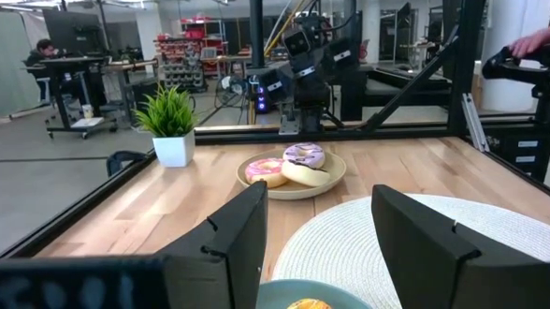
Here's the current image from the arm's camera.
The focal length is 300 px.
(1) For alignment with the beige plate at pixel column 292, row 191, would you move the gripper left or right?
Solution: From what I can see, left.
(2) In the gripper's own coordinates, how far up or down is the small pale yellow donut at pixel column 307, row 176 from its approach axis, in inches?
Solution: Go 5.8 inches down.
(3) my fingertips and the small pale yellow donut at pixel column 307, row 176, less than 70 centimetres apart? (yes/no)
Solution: yes
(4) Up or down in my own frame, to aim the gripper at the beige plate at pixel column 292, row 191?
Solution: It's down.
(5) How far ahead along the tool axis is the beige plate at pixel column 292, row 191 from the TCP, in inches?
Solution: 11.9 inches or so.
